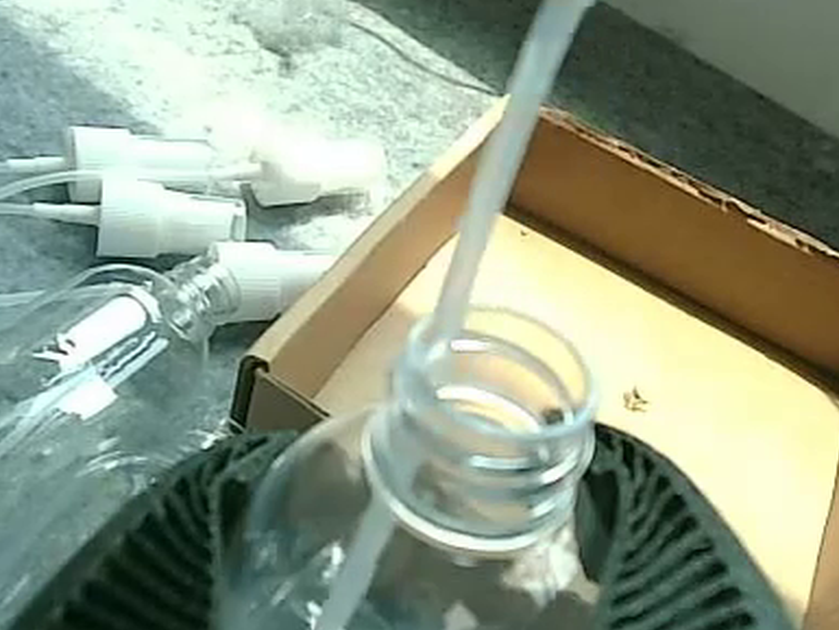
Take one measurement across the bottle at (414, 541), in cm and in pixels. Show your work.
Real size ≈ 3.9 cm
Endpoints: (240, 541), (578, 541)
Size in pixels = 578 - 240 = 338 px
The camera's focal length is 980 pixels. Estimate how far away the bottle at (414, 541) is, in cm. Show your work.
Distance = focal length × real size / size in pixels = 980 × 3.9 / 338 = 11.3 cm
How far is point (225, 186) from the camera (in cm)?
30.9
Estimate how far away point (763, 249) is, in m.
0.316
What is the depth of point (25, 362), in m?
0.250
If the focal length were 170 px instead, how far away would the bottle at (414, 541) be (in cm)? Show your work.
Distance = focal length × real size / size in pixels = 170 × 3.9 / 338 = 2.0 cm
